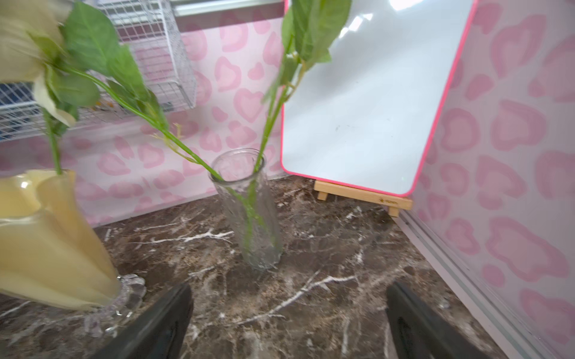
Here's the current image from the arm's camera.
What is the depth gap between the gripper fingertips and the yellow vase at (57, 268), along the approach direction only in cm? No need to be exact. Number only.
Answer:
11
For the yellow vase at (57, 268), what's the left/right correction for the gripper in cm? No need to be exact.
Answer:
28 to the left
